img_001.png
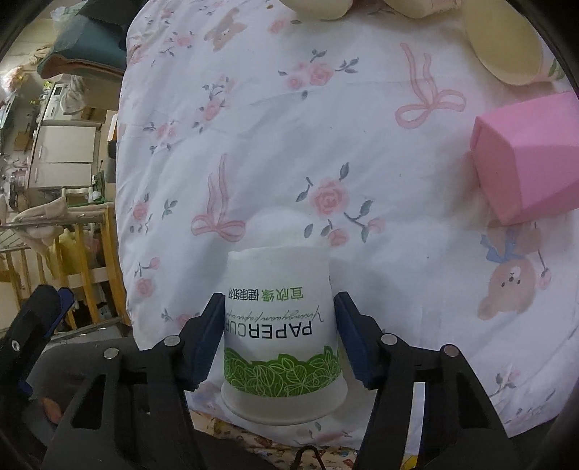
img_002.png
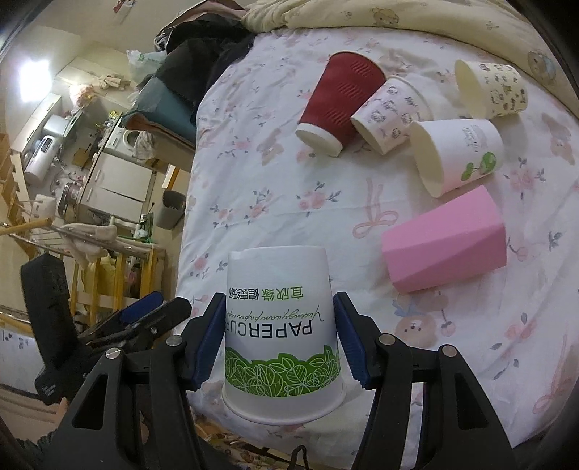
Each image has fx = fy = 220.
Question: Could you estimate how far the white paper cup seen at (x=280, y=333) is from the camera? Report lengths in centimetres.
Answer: The white paper cup seen at (x=280, y=333) sits about 8.6 cm away.

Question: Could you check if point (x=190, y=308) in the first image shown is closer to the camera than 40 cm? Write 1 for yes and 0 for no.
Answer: 1

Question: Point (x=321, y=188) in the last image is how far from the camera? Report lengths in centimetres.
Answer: The depth is 25.6 cm.

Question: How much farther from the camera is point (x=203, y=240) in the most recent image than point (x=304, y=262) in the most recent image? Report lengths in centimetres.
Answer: That's about 25.8 cm.

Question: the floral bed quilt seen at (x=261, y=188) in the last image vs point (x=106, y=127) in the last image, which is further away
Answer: It would be point (x=106, y=127) in the last image.

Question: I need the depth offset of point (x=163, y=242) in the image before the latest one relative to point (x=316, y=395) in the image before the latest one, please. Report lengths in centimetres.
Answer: by 10.2 cm

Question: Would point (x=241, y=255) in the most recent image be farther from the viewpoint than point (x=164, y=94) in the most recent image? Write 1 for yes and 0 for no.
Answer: 0

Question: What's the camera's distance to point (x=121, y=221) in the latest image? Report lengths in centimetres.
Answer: Point (x=121, y=221) in the latest image sits about 194.6 cm away.

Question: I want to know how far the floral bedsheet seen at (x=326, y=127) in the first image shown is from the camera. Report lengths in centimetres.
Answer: The depth is 12.0 cm.

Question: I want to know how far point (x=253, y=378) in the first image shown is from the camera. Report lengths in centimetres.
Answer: Estimated at 8.5 cm.

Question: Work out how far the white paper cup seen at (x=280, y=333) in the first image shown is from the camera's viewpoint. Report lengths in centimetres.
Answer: Its depth is about 8.8 cm.

